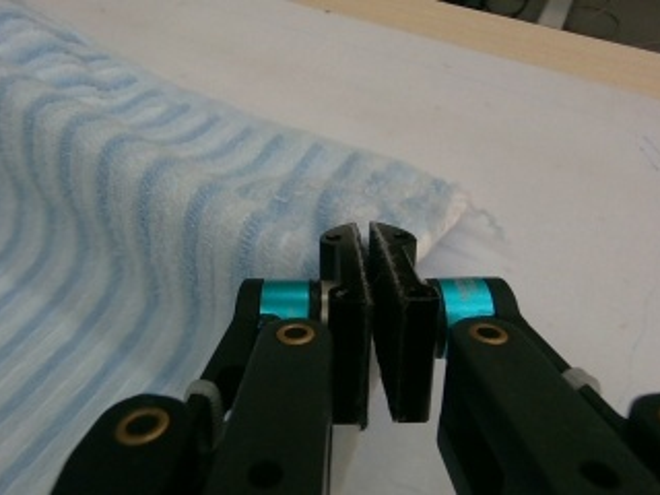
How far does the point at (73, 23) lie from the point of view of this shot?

10.8 inches

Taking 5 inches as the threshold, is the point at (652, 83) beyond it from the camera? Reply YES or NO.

YES

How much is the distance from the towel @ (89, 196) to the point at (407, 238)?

4.9 inches

